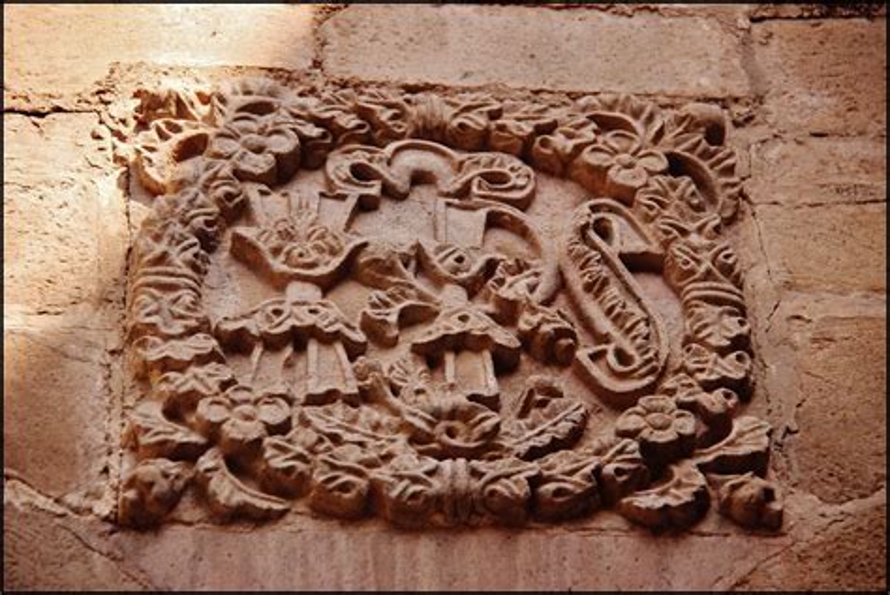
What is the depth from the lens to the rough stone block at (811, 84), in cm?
414.5
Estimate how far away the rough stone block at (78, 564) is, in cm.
310.0
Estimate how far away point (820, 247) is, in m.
3.752
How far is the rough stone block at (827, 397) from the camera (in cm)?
347.5
